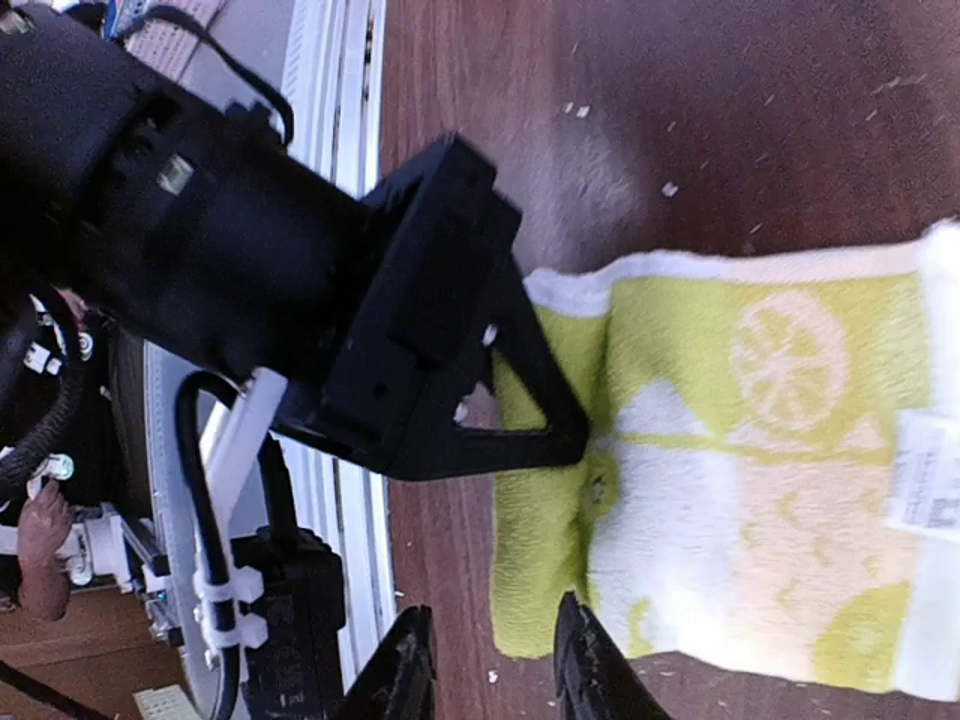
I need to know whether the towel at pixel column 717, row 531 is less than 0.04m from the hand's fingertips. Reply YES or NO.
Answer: NO
